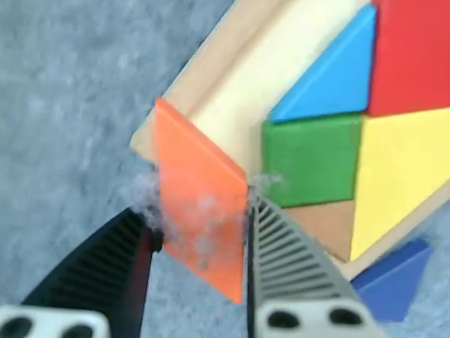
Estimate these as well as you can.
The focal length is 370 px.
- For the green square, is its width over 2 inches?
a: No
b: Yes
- a
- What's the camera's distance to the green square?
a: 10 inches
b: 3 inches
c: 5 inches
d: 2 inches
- c
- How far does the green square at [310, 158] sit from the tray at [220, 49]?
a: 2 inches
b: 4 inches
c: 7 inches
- a
